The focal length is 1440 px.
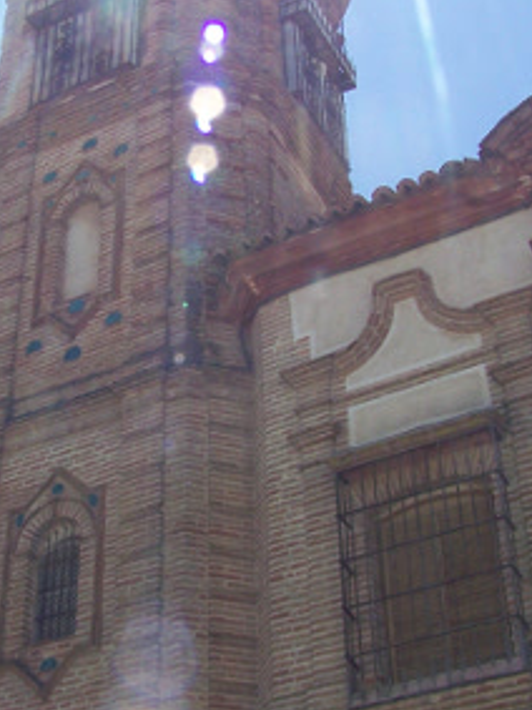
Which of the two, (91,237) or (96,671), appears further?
(91,237)

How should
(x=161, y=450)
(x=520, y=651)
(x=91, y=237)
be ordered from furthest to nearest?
1. (x=91, y=237)
2. (x=161, y=450)
3. (x=520, y=651)

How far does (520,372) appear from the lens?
422 inches

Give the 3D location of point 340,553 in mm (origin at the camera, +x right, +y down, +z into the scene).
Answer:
(551, 1487, 10811)

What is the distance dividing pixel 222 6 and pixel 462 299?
5.63 m

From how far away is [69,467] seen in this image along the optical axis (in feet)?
40.8

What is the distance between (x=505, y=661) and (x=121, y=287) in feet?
17.9

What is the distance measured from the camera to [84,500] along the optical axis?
12148 mm

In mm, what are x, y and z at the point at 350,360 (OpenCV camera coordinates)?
(668, 43, 11633)

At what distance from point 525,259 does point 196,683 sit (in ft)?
13.4

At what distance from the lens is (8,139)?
1558 cm

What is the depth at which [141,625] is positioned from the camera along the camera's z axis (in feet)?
36.1

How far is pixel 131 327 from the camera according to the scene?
13.0 meters

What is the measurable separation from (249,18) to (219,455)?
19.0ft

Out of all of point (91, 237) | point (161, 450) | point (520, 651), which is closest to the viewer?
point (520, 651)

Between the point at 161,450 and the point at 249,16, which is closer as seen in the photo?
the point at 161,450

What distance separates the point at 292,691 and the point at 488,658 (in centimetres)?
145

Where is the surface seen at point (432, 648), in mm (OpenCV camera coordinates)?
(1169, 2065, 10161)

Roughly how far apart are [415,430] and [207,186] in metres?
3.97

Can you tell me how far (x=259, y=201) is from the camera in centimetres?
1406

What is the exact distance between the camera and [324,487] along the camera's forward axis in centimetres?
1117

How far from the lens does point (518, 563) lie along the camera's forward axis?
10022 millimetres
